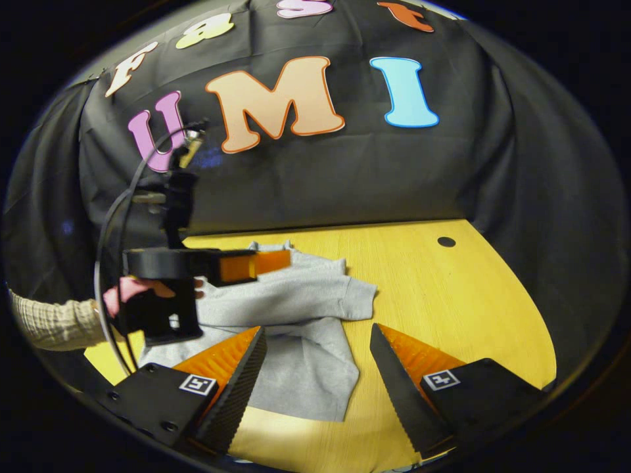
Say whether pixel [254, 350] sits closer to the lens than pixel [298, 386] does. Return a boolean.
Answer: True
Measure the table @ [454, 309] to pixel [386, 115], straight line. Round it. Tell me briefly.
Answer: A straight line from the table @ [454, 309] to pixel [386, 115] would be 23 in long.
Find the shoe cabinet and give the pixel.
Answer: I can't see the shoe cabinet here.
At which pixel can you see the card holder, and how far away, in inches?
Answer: No card holder in view, so I can't say.
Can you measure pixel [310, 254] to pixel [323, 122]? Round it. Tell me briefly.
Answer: The Euclidean distance from pixel [310, 254] to pixel [323, 122] measures 16 in.
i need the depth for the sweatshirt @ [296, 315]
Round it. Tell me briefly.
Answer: The range from the camera to the sweatshirt @ [296, 315] is 14 in.
